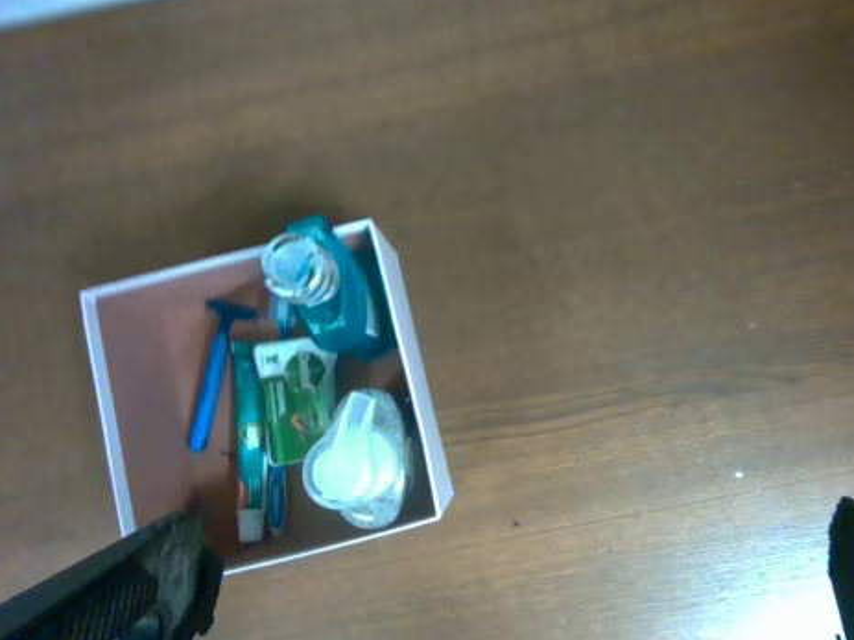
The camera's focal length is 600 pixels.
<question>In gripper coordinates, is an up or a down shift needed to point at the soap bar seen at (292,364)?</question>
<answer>Down.</answer>
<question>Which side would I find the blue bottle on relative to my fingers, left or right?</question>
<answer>Left.</answer>
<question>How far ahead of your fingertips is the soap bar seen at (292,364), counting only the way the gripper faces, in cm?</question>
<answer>~30.3 cm.</answer>
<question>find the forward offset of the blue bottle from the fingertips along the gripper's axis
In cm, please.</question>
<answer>~21.2 cm.</answer>
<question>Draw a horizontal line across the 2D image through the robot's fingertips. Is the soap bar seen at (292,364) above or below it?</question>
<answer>Above.</answer>
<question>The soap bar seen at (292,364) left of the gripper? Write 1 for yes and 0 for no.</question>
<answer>1</answer>
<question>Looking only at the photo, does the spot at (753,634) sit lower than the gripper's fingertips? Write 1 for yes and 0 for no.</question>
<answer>1.</answer>
